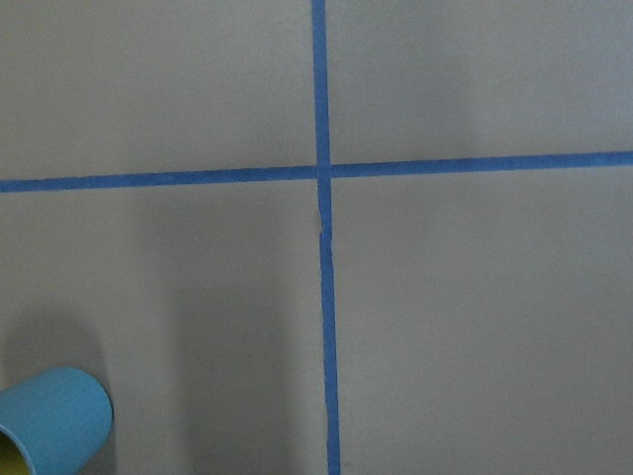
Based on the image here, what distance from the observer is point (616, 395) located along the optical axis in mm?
338

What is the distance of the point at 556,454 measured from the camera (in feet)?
1.12

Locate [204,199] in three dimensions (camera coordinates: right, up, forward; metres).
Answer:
(-0.087, 0.028, 0.351)

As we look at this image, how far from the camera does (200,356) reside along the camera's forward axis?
1.170 feet

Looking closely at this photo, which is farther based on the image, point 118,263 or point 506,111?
point 118,263

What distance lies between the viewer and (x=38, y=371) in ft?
1.20

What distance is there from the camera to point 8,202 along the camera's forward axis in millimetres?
361

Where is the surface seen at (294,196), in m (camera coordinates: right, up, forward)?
(-0.018, 0.030, 0.346)

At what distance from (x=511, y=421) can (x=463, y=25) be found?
0.970 feet

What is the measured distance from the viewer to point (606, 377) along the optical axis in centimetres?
33.8

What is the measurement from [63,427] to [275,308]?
161 mm

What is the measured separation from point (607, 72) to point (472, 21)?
0.10 meters

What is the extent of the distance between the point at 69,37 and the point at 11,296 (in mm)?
209

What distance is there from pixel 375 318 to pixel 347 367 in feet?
0.14

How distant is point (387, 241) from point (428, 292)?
49mm

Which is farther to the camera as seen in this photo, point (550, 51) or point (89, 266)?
point (89, 266)

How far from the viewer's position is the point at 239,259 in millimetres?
351

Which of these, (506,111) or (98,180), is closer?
(506,111)

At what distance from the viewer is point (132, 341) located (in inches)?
14.17

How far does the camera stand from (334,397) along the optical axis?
351mm

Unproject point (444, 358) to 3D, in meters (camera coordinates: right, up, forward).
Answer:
(0.096, -0.092, 0.345)
